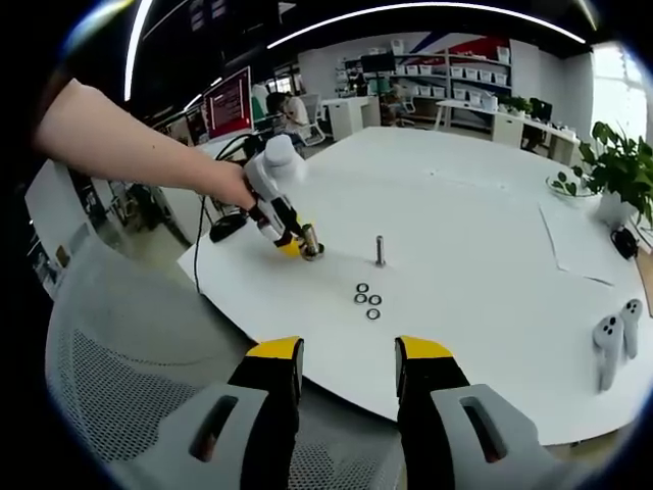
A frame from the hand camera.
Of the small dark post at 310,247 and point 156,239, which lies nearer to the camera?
the small dark post at 310,247
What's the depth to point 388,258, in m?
0.353 m
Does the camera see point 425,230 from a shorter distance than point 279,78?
yes
